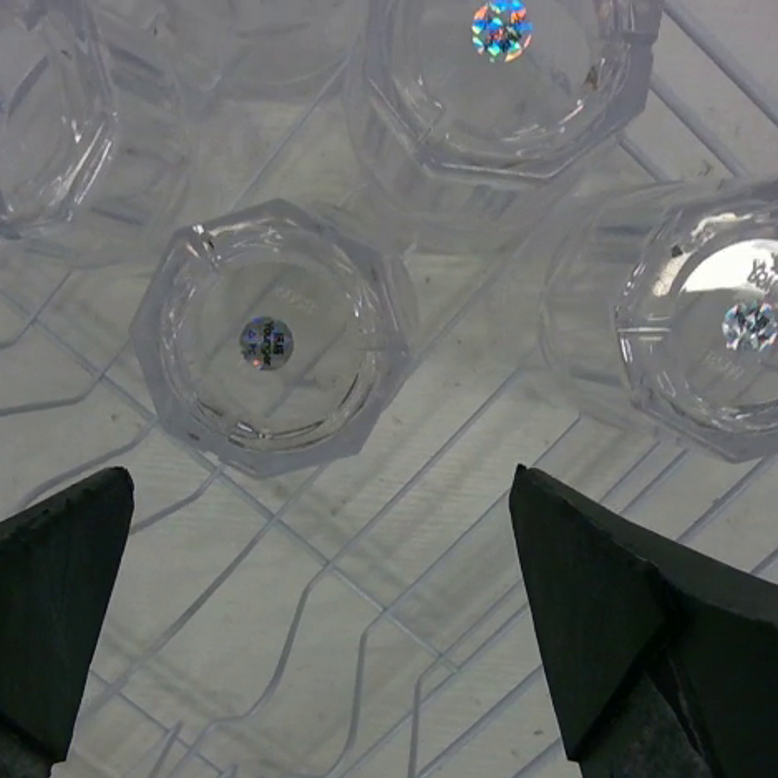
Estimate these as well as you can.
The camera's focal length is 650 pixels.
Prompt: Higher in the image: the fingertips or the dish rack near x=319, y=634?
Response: The fingertips.

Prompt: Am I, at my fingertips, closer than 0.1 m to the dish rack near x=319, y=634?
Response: No.

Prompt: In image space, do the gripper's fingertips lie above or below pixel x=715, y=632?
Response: Above.

